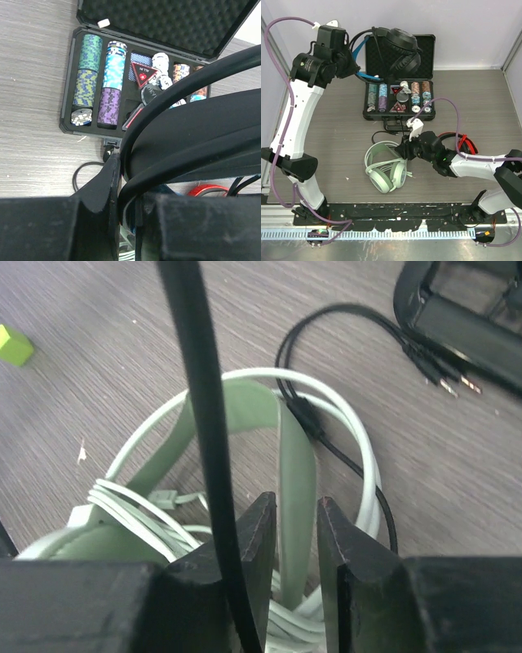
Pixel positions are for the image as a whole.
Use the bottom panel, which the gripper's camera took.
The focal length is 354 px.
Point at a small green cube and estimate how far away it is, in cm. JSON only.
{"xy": [9, 344], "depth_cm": 33.9}
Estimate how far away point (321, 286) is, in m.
0.262
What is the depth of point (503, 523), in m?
0.190
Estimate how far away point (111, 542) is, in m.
0.190
